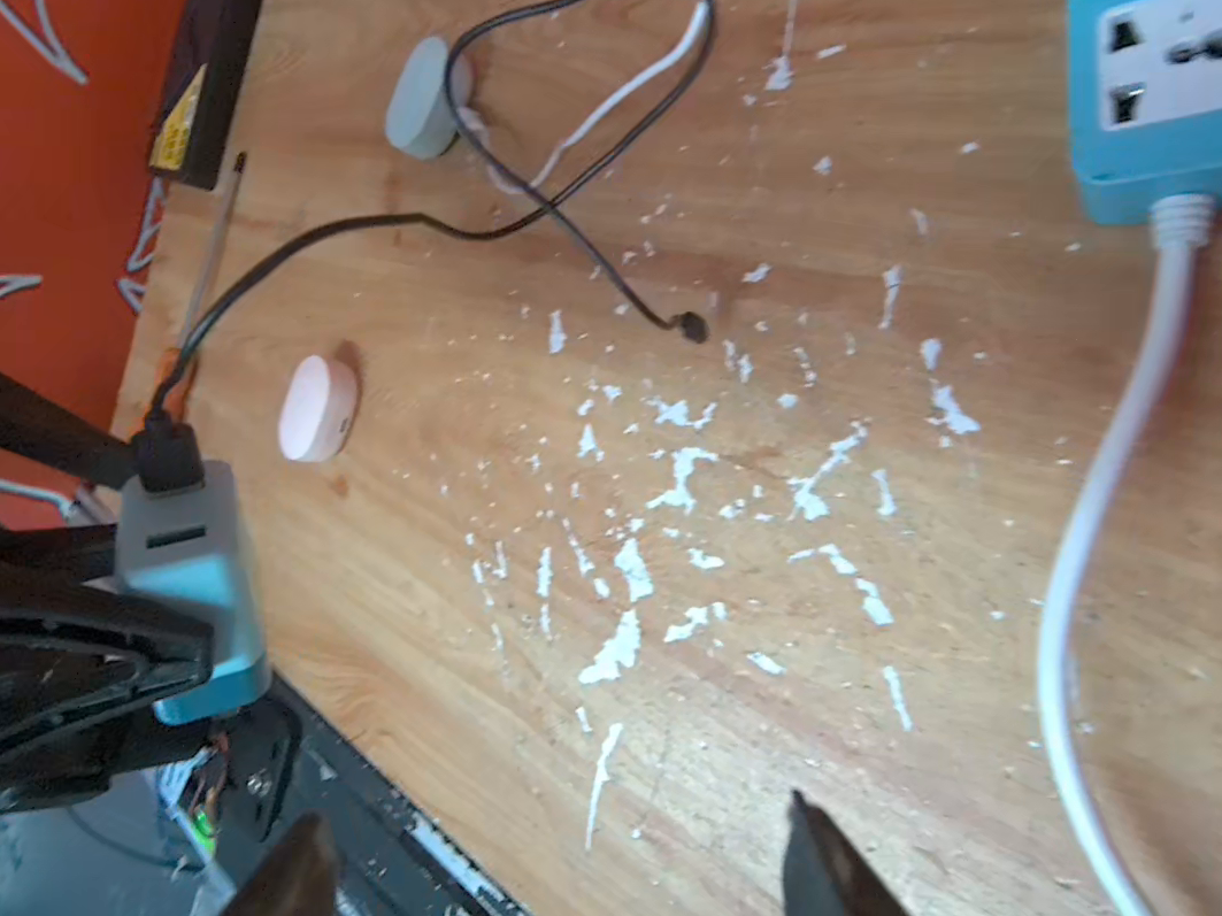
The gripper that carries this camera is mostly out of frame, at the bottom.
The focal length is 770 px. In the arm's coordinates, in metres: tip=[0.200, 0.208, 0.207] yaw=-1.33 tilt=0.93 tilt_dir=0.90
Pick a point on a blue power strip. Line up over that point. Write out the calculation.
Blue power strip: at (1188, 21)
Where the gripper would land: (960, 704)
Gap right in the image ~ 0.080 m
Gap up in the image ~ 0.170 m
Image right, in the arm's axes = (cos(yaw), sin(yaw)) = (cos(-1.33), sin(-1.33)) = (0.238, -0.971)
Image up, in the arm's axes = (-sin(yaw), cos(yaw)) = (0.971, 0.238)
Move = gap right * image right + gap up * image up = 0.080 * (0.238, -0.971) + 0.170 * (0.971, 0.238) = (0.184, -0.037) m
New position = tip + move = (0.200, 0.208) + (0.184, -0.037) = (0.384, 0.171) m
Length of the move = sqrt(0.184**2 + (-0.037)**2) = 0.188 m
Lined up already (within 0.02 m)? 0.188 >= 0.02, so no
